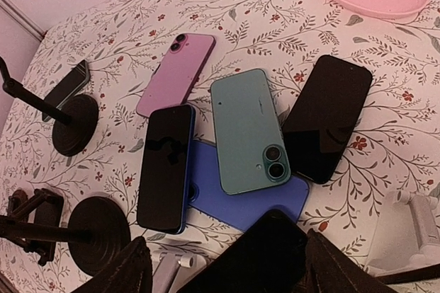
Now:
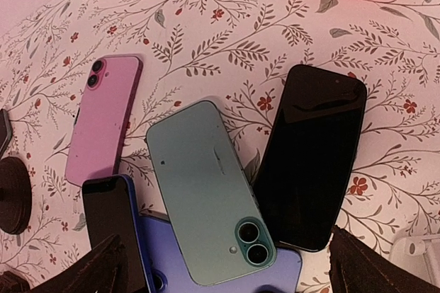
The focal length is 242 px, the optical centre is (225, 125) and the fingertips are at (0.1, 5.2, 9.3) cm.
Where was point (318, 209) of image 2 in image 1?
[326, 151]
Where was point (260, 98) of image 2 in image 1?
[296, 74]
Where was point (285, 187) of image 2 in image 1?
[304, 131]
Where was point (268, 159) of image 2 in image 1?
[295, 112]
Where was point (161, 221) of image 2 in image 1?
[208, 145]
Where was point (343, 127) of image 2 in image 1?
[351, 97]
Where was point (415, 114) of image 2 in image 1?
[411, 102]
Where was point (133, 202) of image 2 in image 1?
[192, 125]
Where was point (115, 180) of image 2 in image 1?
[181, 108]
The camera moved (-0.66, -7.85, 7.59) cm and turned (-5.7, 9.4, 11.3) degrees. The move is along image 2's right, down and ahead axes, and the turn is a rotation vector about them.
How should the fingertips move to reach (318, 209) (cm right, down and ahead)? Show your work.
Match in image 1: (326, 151)
Lens distortion: too large to triangulate
Depth ≈ 16.8 cm
Right of the camera ≈ 7.1 cm
Down from the camera ≈ 6.4 cm
From the fingertips = (right, down, depth) − fingertips = (7.1, 6.4, 16.8) − (0.1, 5.2, 9.3) = (7.0, 1.2, 7.5) cm
Between the fingers? no
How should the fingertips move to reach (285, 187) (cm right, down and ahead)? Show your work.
Match in image 1: (304, 131)
Lens distortion: small
Without the rotation = (304, 131) rotated by (5.7, -9.4, -11.3) degrees = (260, 96)
Shift in y = 96 − 187 = -91 px
Pixels from centre = 96 − 125 = -29 px
Depth = (focal length × move down − pixels from centre × move ahead) / shift = (242 × (-7.85) − (-29) × 7.59) / (-91) = (-1899.7 − (-220.11)) / (-91) = -1679.59 / (-91) = 18.5 cm
Right of the camera ≈ 4.8 cm
Down from the camera ≈ 5.0 cm
From the fingertips = (right, down, depth) − fingertips = (4.8, 5.0, 18.5) − (0.1, 5.2, 9.3) = (4.7, -0.2, 9.2) cm
Between the fingers? no
